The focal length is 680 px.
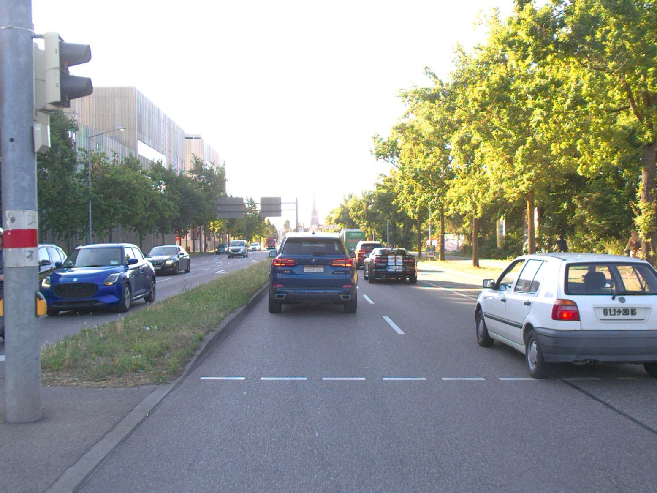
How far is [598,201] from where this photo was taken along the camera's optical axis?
117 ft

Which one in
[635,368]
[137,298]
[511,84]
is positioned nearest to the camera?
[635,368]

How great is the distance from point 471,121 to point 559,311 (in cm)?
2065

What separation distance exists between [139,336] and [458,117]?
2043 centimetres

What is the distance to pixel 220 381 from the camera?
25.2ft

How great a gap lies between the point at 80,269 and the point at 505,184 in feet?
56.3

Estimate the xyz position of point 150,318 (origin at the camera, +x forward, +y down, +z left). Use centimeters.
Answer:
(1156, 116, 302)

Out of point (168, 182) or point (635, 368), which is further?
point (168, 182)

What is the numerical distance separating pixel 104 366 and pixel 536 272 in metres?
5.32

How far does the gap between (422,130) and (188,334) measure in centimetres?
2917

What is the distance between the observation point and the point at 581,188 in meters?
39.9

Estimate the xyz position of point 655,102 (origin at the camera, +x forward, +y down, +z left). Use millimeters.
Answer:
(18239, -3704, -8812)

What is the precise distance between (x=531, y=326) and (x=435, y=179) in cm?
3856

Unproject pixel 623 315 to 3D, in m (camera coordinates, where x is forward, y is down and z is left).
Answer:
(6.99, 0.68, -3.03)

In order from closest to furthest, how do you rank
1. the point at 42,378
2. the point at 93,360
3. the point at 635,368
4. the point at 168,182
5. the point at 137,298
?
the point at 42,378 < the point at 635,368 < the point at 93,360 < the point at 137,298 < the point at 168,182

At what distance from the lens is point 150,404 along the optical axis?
651 cm

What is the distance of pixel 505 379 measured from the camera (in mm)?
7853

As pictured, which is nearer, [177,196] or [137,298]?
[137,298]

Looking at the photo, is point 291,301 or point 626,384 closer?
point 626,384

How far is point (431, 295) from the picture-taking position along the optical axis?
795 inches

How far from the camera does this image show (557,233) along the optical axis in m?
41.0

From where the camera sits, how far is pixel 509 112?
25.3m

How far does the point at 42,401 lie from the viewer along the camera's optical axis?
579cm
